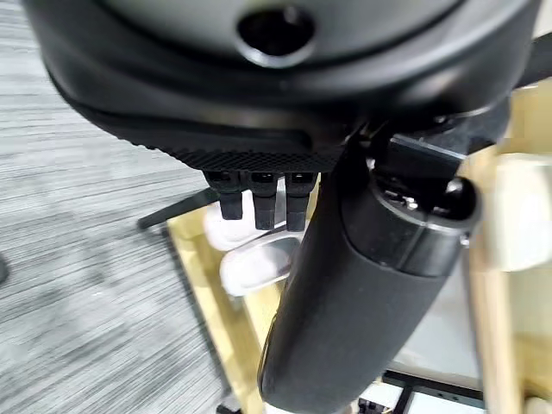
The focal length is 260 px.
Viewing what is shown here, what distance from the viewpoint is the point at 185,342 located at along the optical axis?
67.6 cm

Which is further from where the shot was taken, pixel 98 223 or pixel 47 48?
pixel 98 223

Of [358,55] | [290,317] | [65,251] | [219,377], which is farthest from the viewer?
[219,377]

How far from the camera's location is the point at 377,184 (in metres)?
0.058

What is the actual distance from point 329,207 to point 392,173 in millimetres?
17

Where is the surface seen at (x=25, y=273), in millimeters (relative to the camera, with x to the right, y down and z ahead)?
(-494, 106, 483)

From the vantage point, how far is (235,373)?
661mm

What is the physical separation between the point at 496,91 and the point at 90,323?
715 mm

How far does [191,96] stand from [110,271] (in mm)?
663

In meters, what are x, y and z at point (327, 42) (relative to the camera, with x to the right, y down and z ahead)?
(0.006, -0.029, 0.044)

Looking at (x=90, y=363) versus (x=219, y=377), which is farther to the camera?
(x=219, y=377)

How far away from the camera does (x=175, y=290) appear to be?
670 mm

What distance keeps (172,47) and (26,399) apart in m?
0.721

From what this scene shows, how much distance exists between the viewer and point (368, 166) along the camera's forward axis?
0.192 ft

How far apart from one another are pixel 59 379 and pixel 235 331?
13.95 inches

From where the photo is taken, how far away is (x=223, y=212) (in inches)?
6.63

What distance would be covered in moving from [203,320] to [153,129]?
74.7cm

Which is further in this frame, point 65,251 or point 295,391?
point 65,251

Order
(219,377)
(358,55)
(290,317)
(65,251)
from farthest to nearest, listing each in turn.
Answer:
(219,377) → (65,251) → (290,317) → (358,55)

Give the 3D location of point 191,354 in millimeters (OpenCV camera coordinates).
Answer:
(-256, 360, 683)

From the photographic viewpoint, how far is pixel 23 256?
48.3cm

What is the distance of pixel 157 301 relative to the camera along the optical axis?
0.637 m

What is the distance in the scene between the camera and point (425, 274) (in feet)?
0.192
